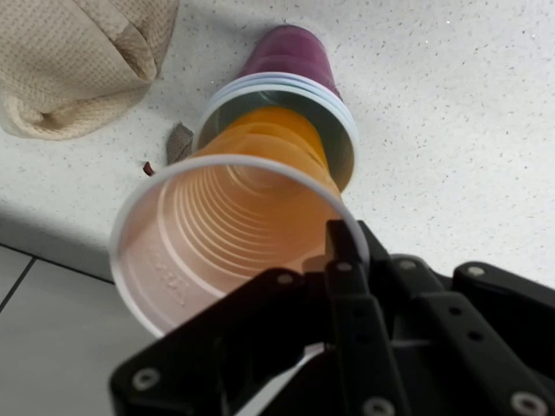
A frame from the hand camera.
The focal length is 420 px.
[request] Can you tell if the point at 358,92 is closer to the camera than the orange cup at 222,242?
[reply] No
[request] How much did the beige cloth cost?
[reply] I can't tell the cloth's price from the photo.
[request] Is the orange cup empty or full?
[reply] The orange cup is empty.
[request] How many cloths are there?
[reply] One.
